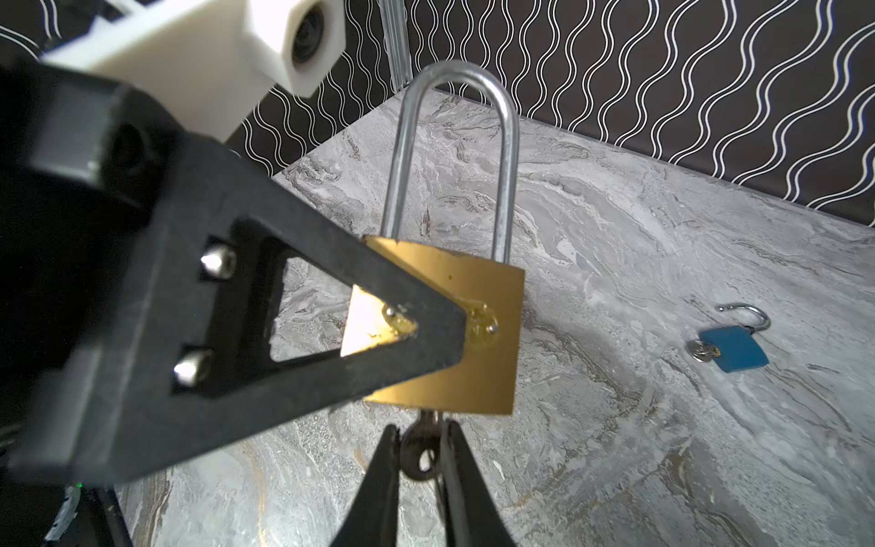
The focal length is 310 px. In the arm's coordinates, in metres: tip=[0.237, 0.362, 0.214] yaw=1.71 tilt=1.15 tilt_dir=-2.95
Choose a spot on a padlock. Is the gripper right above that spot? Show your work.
Padlock: at (481, 283)
Spot straight below the gripper: (418, 440)
Gap right in the image ≈ 0.023 m
Gap up in the image ≈ 0.036 m
Image right, in the arm's axes = (cos(yaw), sin(yaw)) = (cos(1.71), sin(1.71)) = (-0.139, 0.990)
Image up, in the arm's axes = (-sin(yaw), cos(yaw)) = (-0.990, -0.139)
Move = gap right × image right + gap up × image up = 0.023 × (-0.139, 0.990) + 0.036 × (-0.990, -0.139) = (-0.039, 0.018) m
Goal = tip + move = (0.237, 0.362) + (-0.039, 0.018) = (0.198, 0.380) m
Distance to move = √((-0.039)² + 0.018²) = 0.043 m
Lined up (within 0.02 m)? 0.043 ≥ 0.02, so no
